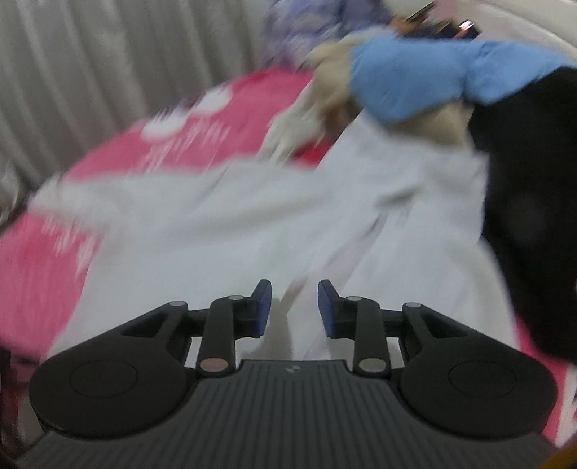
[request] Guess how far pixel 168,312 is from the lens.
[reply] About 3.4 in.
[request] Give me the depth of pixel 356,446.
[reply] About 1.5 in.
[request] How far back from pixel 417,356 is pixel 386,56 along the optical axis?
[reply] About 7.2 in.
